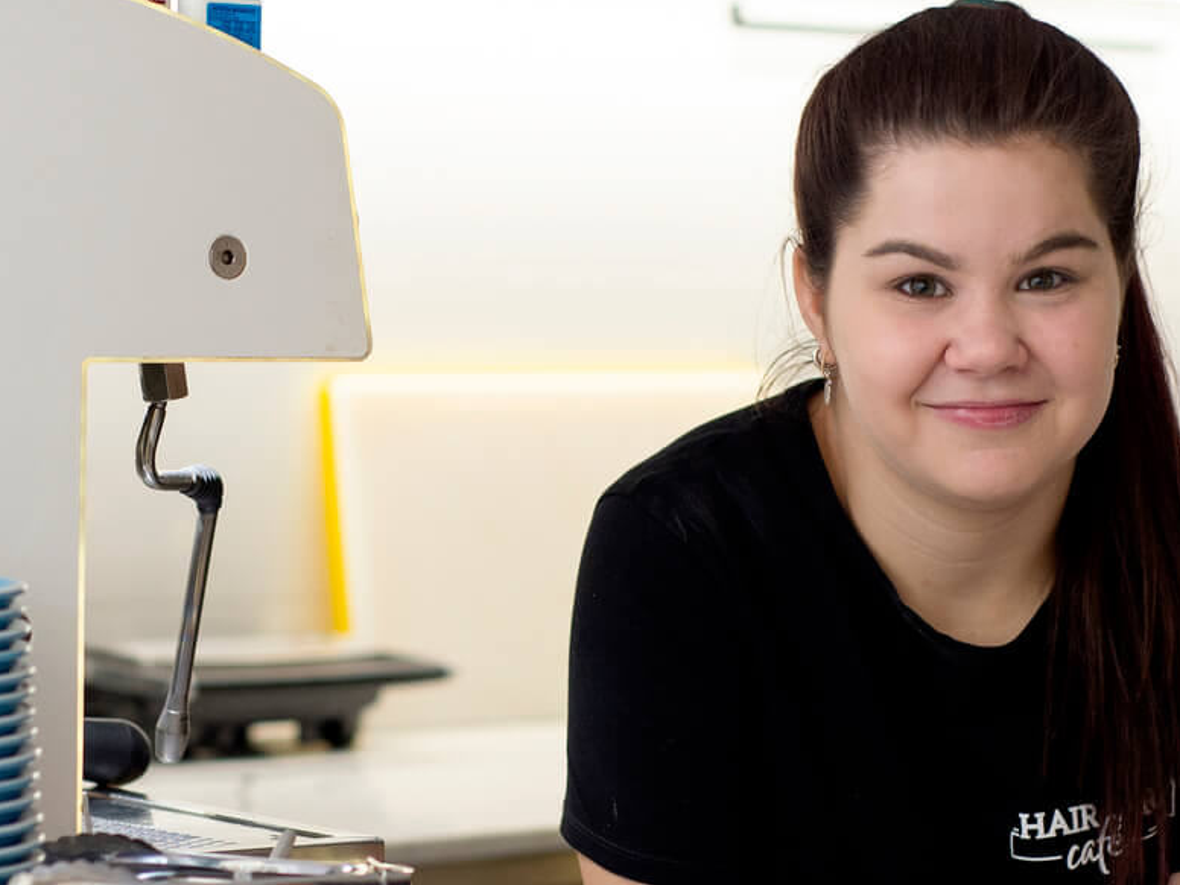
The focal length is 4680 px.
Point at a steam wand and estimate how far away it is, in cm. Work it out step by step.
Location: (203, 548)
Opposite edges: (169, 367), (178, 759)
Span in the image = sqrt((178 - 169)^2 + (759 - 367)^2) = 392 px
Actual span ≈ 18.3 cm
Distance from the camera = focal length * actual span / span in the image = 4680 * 18.3 / 392 = 218.5 cm
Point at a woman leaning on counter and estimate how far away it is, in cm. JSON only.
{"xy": [961, 695], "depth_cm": 238.4}
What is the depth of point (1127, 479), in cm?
242.5
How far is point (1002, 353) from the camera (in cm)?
227.3
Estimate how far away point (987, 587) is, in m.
2.413
